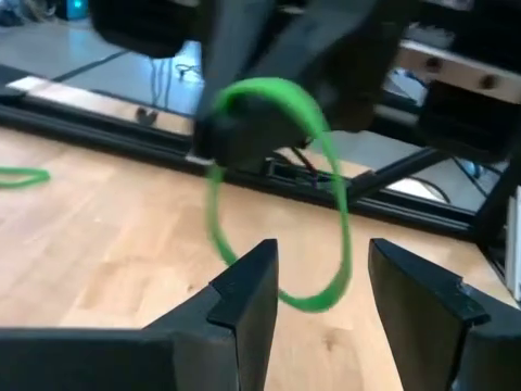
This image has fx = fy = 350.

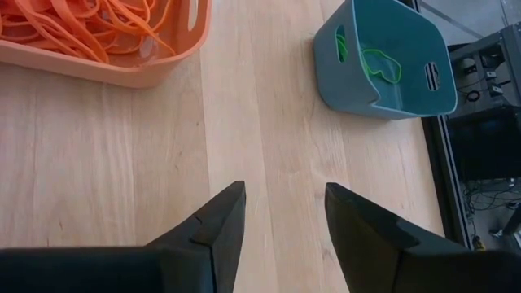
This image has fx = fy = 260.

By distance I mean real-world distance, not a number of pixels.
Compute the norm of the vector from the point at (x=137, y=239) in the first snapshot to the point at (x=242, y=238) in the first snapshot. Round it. Somewhere around 4 in.
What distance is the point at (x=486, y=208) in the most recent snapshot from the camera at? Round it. Maybe 86 in.
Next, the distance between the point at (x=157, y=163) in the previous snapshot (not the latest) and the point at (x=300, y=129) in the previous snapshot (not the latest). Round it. My estimate is 15 in.
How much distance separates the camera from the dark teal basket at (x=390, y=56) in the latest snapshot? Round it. 13 in.
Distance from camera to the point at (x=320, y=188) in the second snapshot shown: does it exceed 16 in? No
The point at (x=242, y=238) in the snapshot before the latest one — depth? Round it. That's 15 in.
